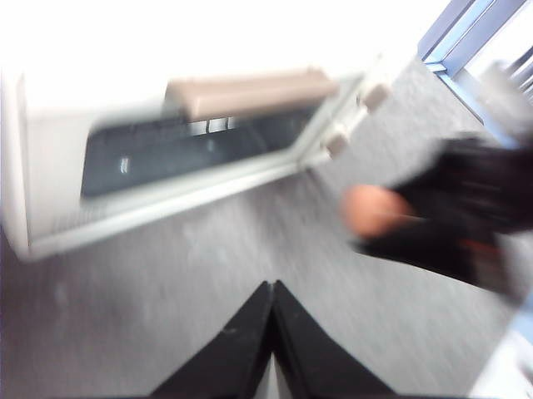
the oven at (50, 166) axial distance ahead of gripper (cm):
11.1
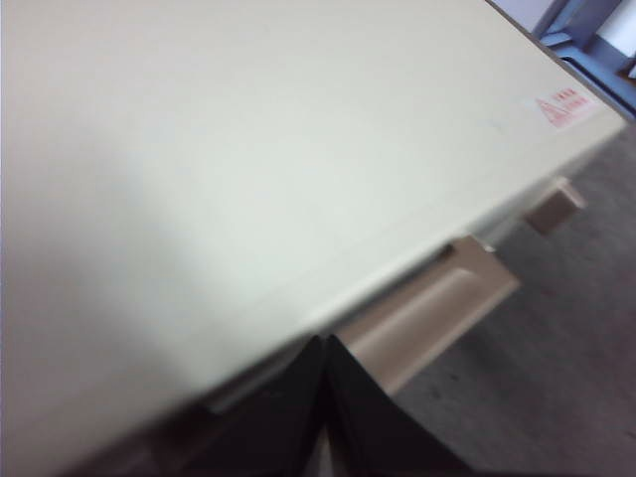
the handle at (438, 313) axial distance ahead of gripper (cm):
2.7
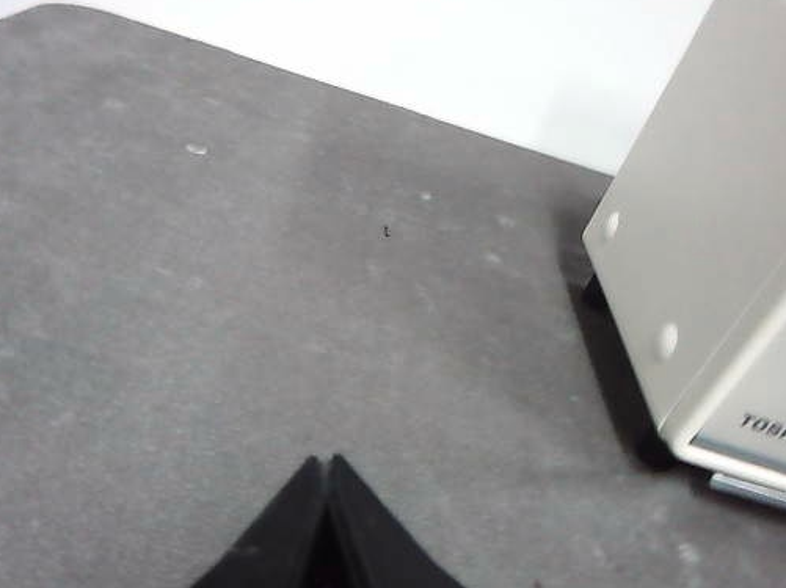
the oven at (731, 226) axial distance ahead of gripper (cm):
20.1
